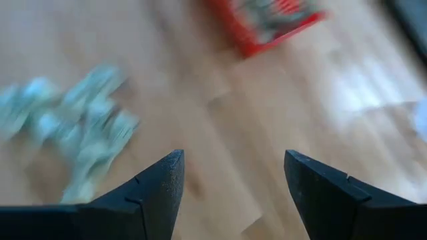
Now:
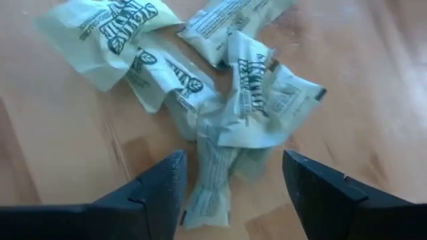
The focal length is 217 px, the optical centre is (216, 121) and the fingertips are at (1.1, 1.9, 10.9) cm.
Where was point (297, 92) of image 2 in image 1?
[124, 126]
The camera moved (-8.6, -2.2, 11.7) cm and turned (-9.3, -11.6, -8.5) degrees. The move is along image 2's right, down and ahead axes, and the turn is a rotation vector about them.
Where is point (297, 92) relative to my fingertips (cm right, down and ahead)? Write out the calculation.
Same point in image 1: (124, 126)
Lens distortion: small
With the camera's turn undone = (124, 126) rotated by (9.3, 11.6, 8.5) degrees = (174, 81)
Disparity in x = 174 - 297 = -123 px
Pixels from centre = 174 - 216 = -42 px
Depth = (focal length * move right - pixels from centre * move ahead) / disparity = (217 * (-8.6) - (-42) * 11.7) / (-123) = (-1866.2 - (-491.4)) / (-123) = -1374.8 / (-123) = 11.2 cm
Right of the camera = (x - centre x) * depth / focal length = (297 - 216) * 11.2 / 217 = 4.2 cm
Down from the camera = (y - centre y) * depth / focal length = (92 - 121) * 11.2 / 217 = -1.5 cm
Offset = (right, down, depth) - fingertips = (4.2, -1.5, 11.2) - (1.1, 1.9, 10.9) = (3.1, -3.4, 0.3) cm
Is that point where the fingertips would close? no
